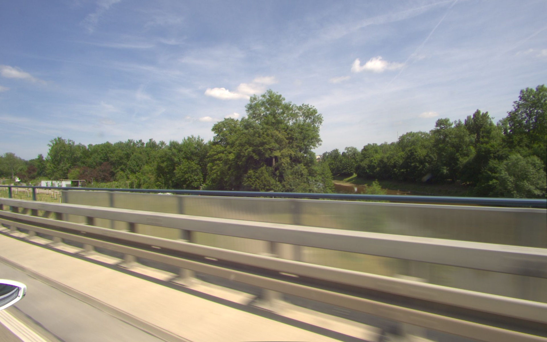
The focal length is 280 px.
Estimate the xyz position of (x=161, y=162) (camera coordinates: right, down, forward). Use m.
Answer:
(-31.09, -3.80, 77.19)

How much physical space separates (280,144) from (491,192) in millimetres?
62672

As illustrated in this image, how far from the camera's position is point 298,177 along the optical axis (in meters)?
48.5

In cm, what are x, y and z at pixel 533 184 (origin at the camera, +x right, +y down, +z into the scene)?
(5461, 175, 5888)

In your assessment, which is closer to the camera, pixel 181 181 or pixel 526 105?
pixel 181 181

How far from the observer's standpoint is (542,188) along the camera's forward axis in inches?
2322

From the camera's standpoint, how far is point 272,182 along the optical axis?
144ft

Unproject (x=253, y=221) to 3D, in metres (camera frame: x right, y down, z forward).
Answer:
(-0.31, 0.66, 4.23)

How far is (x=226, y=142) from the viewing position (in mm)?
57178

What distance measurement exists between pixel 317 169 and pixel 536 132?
62705 millimetres

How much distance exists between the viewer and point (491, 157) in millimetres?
75793

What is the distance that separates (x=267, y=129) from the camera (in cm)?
4763

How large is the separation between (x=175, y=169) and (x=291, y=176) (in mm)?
43259

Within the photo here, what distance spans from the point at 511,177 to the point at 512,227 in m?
77.6

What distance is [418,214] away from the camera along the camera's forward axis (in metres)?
3.01

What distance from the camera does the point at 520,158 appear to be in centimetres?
6066

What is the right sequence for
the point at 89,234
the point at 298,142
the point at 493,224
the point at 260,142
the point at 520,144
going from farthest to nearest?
the point at 520,144 > the point at 298,142 > the point at 260,142 > the point at 89,234 > the point at 493,224

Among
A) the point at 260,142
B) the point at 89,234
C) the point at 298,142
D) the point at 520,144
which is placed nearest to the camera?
the point at 89,234

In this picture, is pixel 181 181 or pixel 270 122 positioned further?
pixel 181 181

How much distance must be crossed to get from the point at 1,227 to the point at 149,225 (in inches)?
277

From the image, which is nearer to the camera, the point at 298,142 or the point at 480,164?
the point at 298,142

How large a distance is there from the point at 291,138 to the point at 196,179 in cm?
3186

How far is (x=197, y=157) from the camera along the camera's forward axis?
71.5 meters
